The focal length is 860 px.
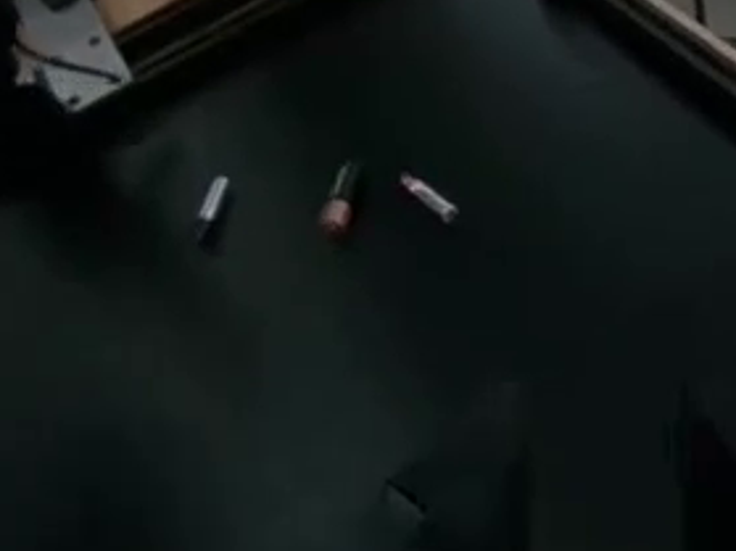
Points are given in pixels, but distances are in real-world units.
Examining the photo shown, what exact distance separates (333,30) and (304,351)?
266mm

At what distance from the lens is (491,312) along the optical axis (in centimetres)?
44.1

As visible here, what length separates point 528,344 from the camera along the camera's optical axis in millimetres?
423

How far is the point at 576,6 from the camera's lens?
56.1 cm

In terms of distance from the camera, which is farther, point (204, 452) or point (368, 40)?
point (368, 40)

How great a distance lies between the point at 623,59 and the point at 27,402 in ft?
1.309

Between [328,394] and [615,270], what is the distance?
160mm

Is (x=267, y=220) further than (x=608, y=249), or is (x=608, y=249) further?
(x=267, y=220)

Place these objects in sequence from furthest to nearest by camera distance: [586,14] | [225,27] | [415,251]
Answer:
1. [225,27]
2. [586,14]
3. [415,251]

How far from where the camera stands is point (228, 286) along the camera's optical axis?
506mm

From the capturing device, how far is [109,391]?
0.488 meters

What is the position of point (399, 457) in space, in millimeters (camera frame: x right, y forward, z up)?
(16, 409, -86)

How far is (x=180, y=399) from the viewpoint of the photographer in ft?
1.540

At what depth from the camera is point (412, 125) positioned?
0.540 meters

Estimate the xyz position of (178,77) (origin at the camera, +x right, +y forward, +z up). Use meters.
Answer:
(-0.131, 0.634, 0.140)

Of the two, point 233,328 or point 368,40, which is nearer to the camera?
point 233,328

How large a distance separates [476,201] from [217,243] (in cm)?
15.6

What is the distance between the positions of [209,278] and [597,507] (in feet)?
0.855

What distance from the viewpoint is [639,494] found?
362 mm

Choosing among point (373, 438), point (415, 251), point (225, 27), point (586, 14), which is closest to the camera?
point (373, 438)

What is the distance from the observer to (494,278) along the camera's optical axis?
0.453 meters

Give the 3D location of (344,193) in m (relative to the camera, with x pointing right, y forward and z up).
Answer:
(-0.012, 0.511, 0.048)

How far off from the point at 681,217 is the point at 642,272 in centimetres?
4.1
